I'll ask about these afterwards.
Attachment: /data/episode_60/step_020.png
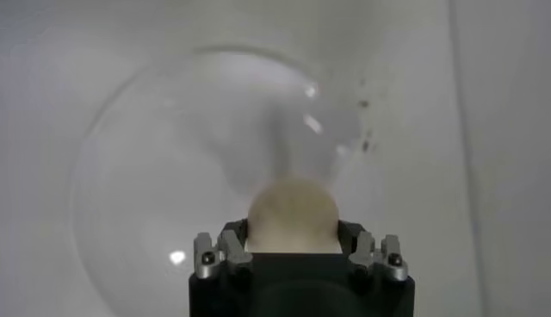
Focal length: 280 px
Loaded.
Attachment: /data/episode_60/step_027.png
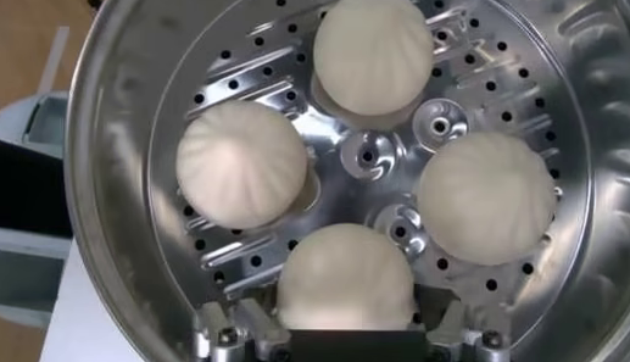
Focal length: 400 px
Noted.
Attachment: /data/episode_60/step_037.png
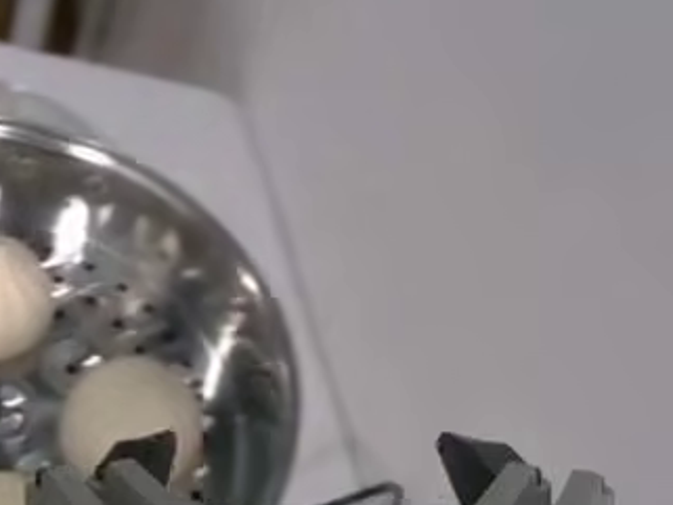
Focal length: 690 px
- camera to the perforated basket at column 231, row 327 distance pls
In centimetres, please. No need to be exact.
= 40
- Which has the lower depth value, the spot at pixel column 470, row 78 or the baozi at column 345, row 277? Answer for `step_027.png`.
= baozi at column 345, row 277
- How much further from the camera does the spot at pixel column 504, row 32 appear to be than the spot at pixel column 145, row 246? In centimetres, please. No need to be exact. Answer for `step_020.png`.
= 12
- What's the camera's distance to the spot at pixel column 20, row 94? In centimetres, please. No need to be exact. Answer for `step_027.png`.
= 128
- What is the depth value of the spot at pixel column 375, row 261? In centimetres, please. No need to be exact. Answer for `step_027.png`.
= 23
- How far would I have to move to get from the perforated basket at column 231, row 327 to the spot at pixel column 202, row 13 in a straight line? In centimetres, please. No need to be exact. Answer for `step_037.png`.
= 88
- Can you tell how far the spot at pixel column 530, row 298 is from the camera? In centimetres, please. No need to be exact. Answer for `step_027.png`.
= 23
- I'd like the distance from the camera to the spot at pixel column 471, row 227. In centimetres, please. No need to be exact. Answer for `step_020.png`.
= 37
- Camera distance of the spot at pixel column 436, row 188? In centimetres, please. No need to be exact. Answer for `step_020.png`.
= 36
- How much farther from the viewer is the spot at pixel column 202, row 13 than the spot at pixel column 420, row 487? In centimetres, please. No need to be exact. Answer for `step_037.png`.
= 60
